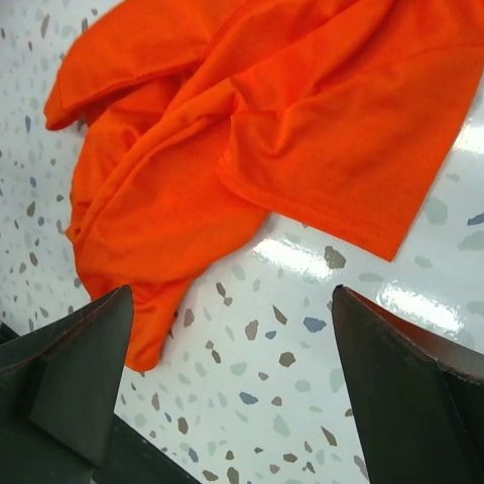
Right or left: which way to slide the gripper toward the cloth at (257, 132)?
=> Right
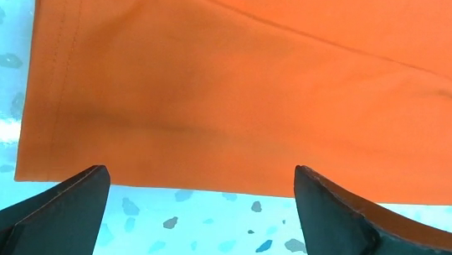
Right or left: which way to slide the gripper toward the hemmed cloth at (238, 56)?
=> Right
